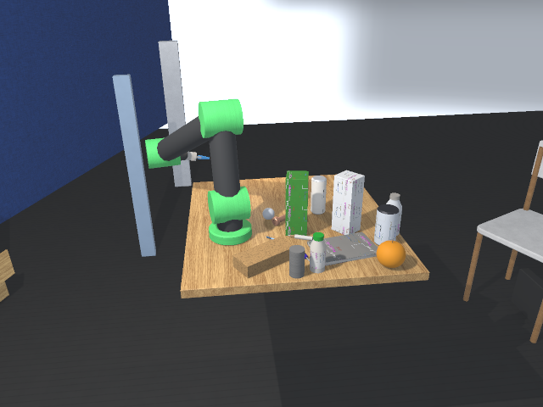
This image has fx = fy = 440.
Compute the depth of the surface at 340,236 in camera coordinates. Tell me briefly.
About 4.7 ft.
checking depth order, the surface at 267,198 or the can at 386,223 nearer the camera? Tell me briefly.
the can at 386,223
In this picture, how far from the camera is the cylinder at 297,261? Tell me briefly.
That's 4.0 ft.
Along the viewing direction, how far away is the box at 262,257? Tell me briefly.
Close to 4.2 ft.
Identify the one closer to the camera: the surface at 514,236 or the surface at 209,237. Tell me briefly.
The surface at 209,237, it seems.
Need to know the nearer one: the surface at 282,262 or the surface at 122,376. Tell me briefly.
Going with the surface at 282,262.
distance from camera to the surface at 249,236? Tell me briefly.
4.7 ft from the camera.
